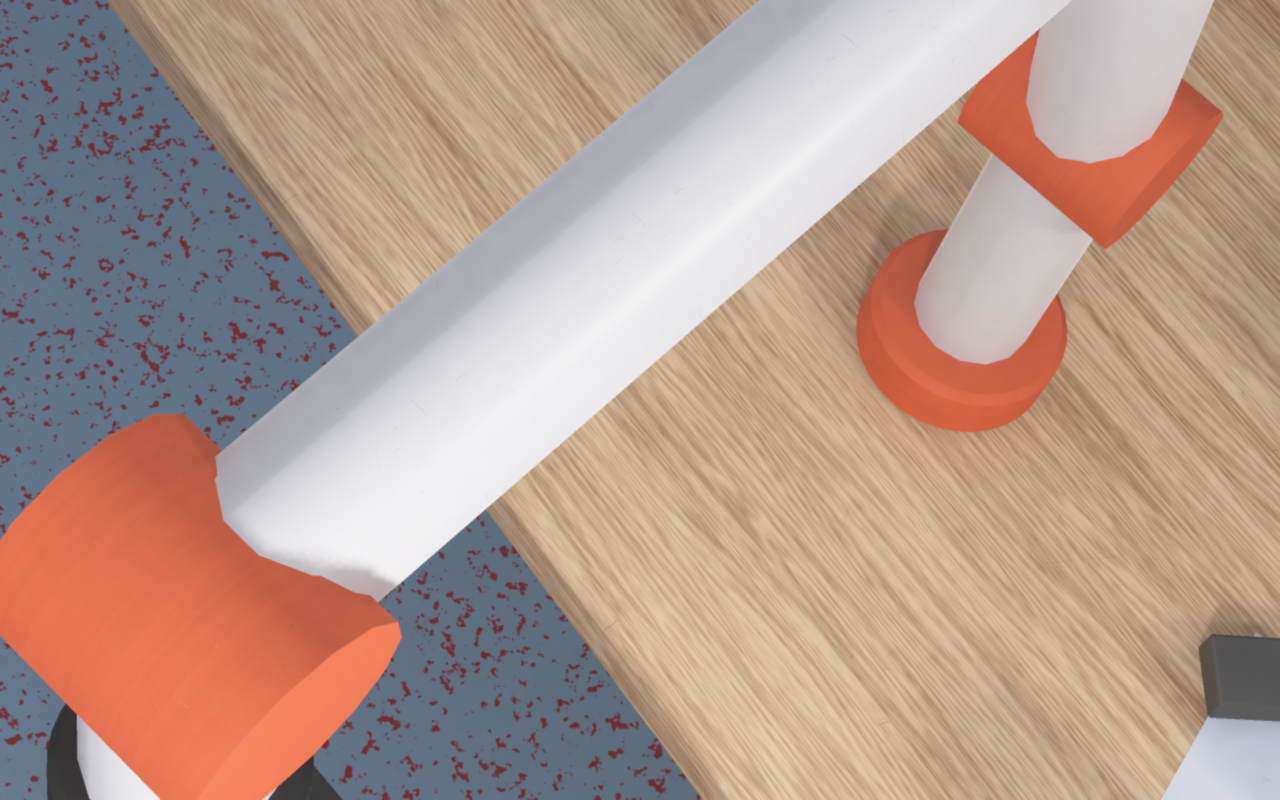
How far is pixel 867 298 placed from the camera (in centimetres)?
114.6

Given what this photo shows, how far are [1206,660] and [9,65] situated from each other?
1173mm

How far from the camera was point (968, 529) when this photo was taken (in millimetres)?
1123

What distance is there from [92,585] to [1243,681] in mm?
657

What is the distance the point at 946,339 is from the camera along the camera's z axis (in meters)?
1.117

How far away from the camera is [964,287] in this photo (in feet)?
3.552

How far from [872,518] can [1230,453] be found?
0.192 m

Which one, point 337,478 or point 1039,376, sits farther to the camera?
point 1039,376

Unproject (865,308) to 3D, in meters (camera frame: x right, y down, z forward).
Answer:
(0.109, -0.044, 1.146)

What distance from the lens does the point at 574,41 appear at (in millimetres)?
1214

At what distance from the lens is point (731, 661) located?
106.8 cm

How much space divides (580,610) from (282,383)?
0.785 meters

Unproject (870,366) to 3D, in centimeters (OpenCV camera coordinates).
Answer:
(11.1, -1.6, 114.4)

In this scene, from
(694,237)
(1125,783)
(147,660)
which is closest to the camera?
(147,660)

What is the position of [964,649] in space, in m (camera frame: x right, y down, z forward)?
(0.149, 0.115, 1.092)

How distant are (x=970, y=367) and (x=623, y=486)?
175 millimetres

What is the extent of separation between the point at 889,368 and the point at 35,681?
0.794 m

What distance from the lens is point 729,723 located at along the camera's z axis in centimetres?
105.4

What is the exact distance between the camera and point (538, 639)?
1.753 metres

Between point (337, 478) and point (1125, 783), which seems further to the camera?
point (1125, 783)

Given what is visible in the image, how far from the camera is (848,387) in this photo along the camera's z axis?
1147mm

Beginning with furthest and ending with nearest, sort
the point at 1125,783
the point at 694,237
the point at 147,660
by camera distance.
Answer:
the point at 1125,783 > the point at 694,237 > the point at 147,660

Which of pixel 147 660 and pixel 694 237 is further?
pixel 694 237
